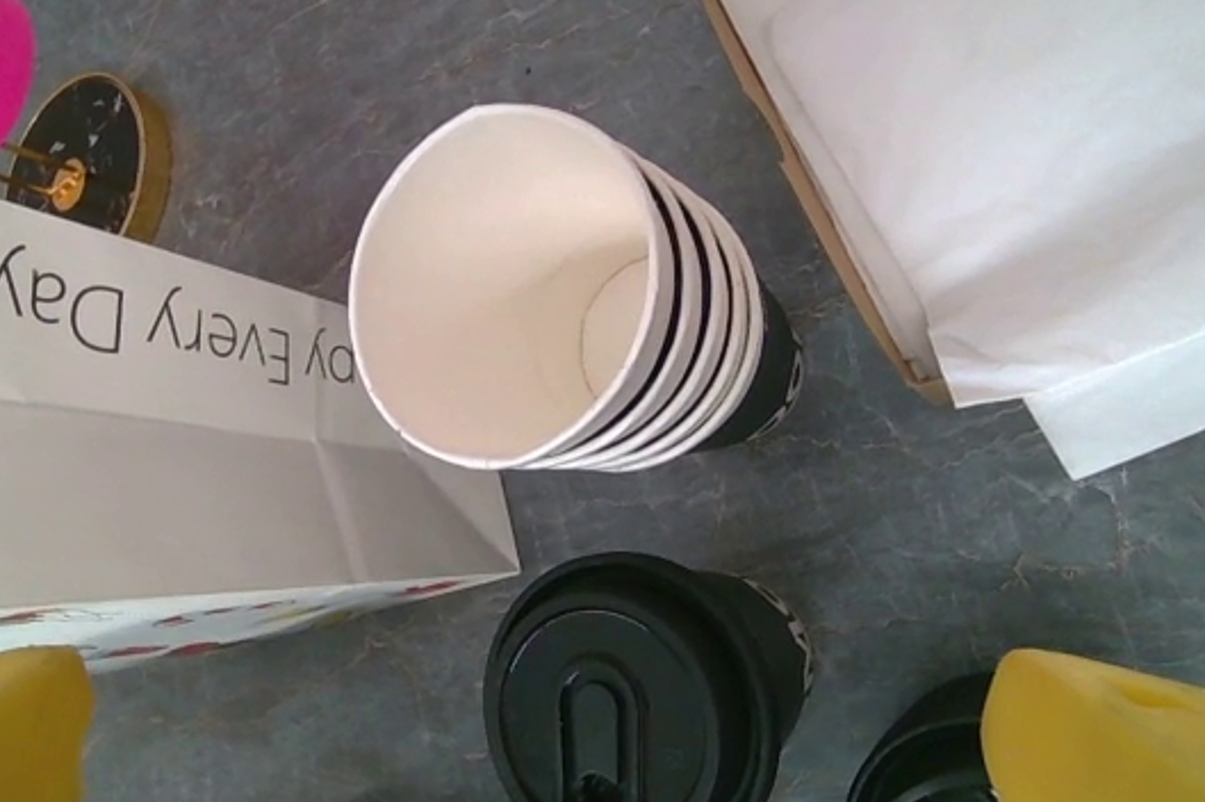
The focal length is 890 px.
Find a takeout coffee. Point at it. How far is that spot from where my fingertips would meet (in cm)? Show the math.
Where the fingertips would meet: pixel (541, 692), depth: about 9.3 cm
Takeout coffee: pixel (632, 741), depth: about 23.5 cm
Ahead = object depth - fingertip depth = 23.5 - 9.3 = 14.2 cm
Right of the fingertips: about 2.5 cm
Down from the fingertips: about 6.7 cm
Total distance = sqrt(ahead^2 + right^2 + down^2) = sqrt(14.2^2 + 2.5^2 + 6.7^2) = 15.9 cm
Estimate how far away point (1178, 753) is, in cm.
6.8
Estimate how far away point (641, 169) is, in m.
0.203
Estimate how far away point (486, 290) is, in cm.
27.1
